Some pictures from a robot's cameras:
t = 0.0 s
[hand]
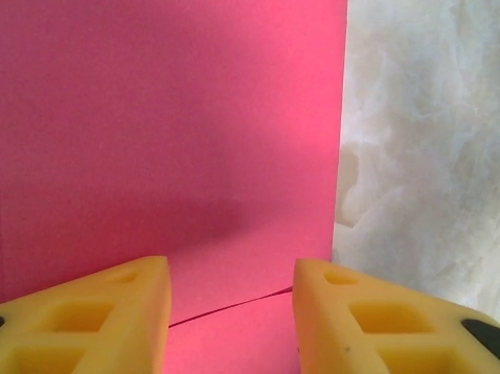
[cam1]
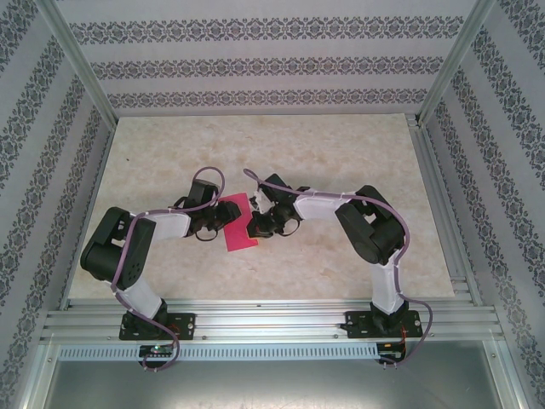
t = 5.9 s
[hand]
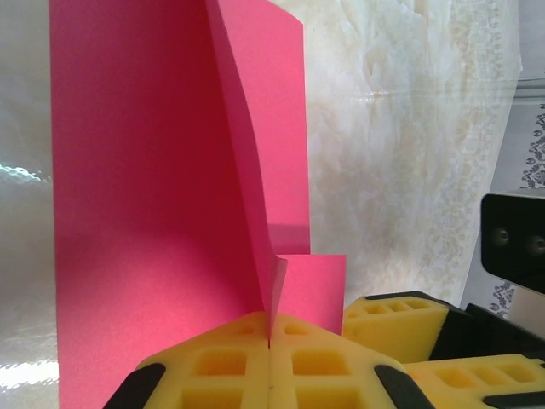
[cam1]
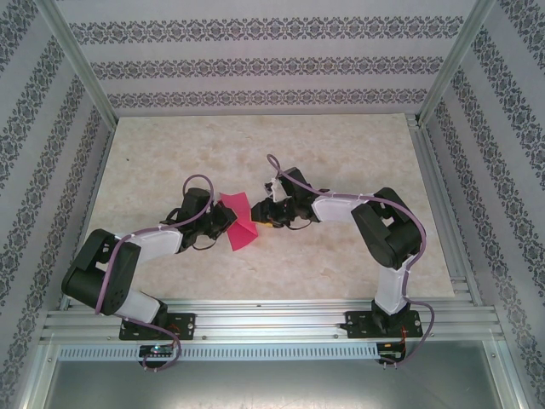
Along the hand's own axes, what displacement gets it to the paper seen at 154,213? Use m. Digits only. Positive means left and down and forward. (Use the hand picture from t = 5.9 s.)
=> (0.037, -0.023, 0.026)
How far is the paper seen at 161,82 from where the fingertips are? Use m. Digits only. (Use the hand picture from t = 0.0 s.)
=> 0.047
